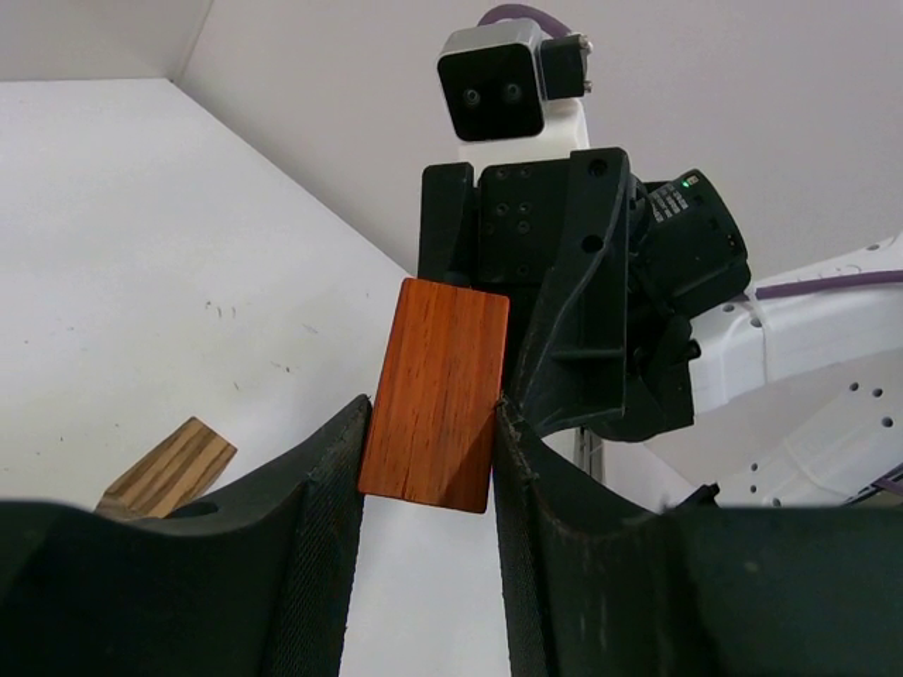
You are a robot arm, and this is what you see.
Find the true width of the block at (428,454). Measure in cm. approx. 2.8 cm
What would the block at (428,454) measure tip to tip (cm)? approx. 5.6 cm
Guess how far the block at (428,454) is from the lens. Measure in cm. approx. 13.1 cm
